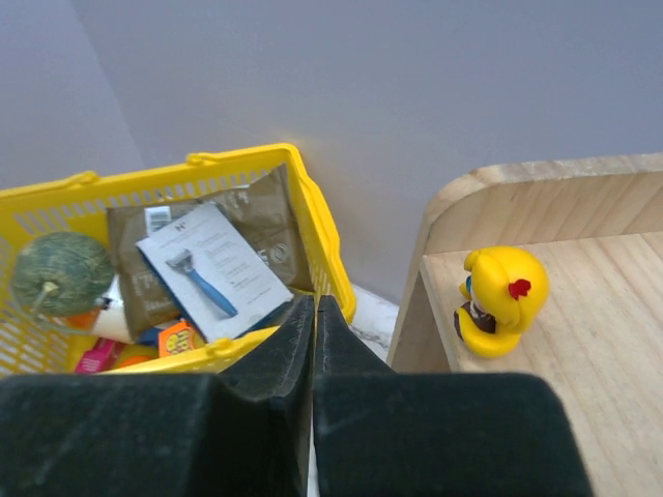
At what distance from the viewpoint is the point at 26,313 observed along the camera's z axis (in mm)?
543

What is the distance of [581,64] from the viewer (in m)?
0.358

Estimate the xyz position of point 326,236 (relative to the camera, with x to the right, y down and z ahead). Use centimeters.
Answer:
(-0.9, -1.7, 50.4)

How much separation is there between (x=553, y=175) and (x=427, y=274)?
8.4cm

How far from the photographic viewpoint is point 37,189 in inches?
21.61

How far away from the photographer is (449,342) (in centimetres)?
20.9

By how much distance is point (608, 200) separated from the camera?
0.732 ft

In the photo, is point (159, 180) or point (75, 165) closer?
point (159, 180)

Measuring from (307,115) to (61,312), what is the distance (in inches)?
16.84

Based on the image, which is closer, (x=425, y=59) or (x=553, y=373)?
(x=553, y=373)

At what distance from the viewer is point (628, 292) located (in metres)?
0.222

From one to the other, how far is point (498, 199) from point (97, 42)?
74.3cm

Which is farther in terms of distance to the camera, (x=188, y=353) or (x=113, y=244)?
(x=113, y=244)

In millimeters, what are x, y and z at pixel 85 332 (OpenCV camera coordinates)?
(-356, 118, 577)

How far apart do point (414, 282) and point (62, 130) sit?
0.705 meters

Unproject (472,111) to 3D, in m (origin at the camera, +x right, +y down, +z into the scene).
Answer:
(0.150, -0.151, 0.437)

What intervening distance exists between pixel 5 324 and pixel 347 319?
45.6cm

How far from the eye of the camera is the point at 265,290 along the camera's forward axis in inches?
20.05

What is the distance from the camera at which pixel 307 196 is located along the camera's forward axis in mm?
552

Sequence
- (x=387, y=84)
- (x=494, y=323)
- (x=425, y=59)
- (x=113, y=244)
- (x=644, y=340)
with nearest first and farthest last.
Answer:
(x=494, y=323) < (x=644, y=340) < (x=425, y=59) < (x=387, y=84) < (x=113, y=244)

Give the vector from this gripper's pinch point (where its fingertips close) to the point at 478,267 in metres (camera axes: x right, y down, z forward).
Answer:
(0.067, -0.013, 0.022)

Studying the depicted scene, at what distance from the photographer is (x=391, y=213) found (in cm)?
60.0

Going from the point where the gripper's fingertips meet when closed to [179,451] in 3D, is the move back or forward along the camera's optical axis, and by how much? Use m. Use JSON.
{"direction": "back", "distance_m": 0.114}

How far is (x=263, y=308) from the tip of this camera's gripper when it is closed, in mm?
360

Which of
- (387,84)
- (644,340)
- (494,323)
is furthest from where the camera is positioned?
(387,84)

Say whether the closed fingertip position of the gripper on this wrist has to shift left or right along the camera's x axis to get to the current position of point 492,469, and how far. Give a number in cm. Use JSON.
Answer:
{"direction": "right", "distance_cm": 1.8}

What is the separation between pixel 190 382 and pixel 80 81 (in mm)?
823
